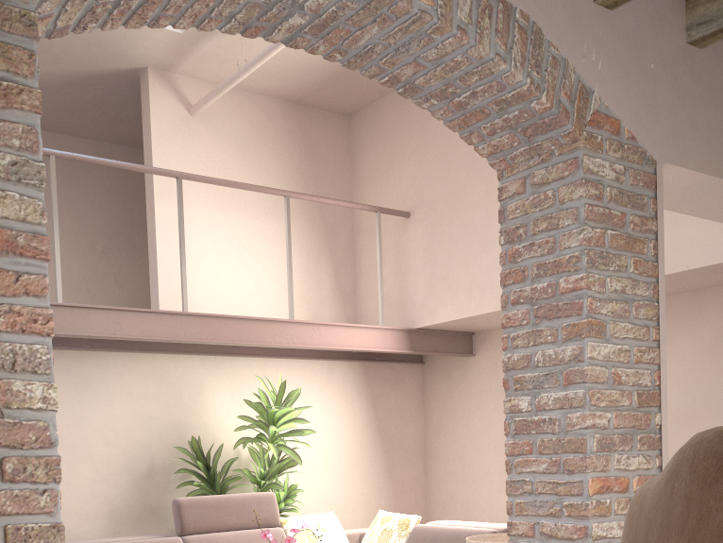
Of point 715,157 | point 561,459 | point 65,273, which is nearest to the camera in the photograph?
point 561,459

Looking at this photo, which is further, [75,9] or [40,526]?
[75,9]

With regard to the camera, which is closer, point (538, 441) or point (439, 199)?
point (538, 441)

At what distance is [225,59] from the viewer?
718 cm

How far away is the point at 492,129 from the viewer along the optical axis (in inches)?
126

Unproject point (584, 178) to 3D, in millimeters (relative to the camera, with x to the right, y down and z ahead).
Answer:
(755, -302, 3060)

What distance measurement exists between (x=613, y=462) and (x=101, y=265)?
21.4ft

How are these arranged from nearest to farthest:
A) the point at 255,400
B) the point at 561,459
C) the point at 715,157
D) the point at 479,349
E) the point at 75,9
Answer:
the point at 75,9, the point at 561,459, the point at 715,157, the point at 255,400, the point at 479,349

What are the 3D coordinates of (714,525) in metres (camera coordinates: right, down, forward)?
(0.30, 0.21, 0.69)

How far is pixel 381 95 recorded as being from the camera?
796cm

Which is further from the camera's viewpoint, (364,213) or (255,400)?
(364,213)

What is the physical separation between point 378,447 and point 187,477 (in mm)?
1918

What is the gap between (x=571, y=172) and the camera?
10.1 ft

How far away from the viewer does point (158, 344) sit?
22.0ft

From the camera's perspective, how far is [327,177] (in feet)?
26.6

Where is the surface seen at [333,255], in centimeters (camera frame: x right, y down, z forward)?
(-25, -13, 798)

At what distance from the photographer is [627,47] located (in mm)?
3288

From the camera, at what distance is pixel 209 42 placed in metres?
6.92

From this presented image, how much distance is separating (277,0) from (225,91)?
444 centimetres

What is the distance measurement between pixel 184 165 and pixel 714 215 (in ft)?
14.5

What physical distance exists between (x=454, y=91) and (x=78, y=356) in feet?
13.8

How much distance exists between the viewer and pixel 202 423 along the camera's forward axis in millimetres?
6779

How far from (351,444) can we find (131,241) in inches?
119
